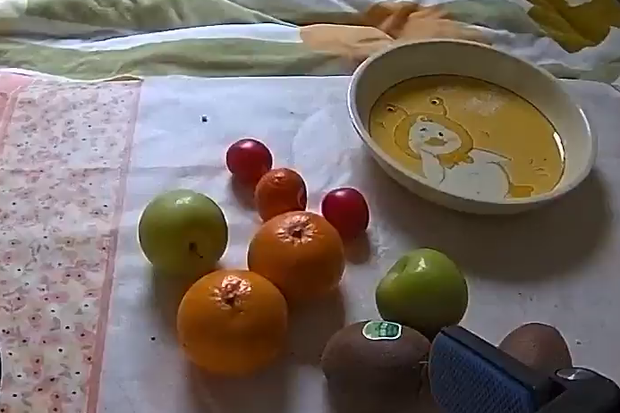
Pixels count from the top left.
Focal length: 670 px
From this vantage point, how far off is the bowl at x=415, y=57? Tell me briefly. Answer: Looks like 0.551 metres.
Estimate the large orange at x=232, y=320's real width, not how big it looks in the image. Tell me briefly. Answer: My estimate is 0.060 metres.
Find the depth of the large orange at x=232, y=320. Tell me briefly. Answer: Somewhere near 0.346 metres.
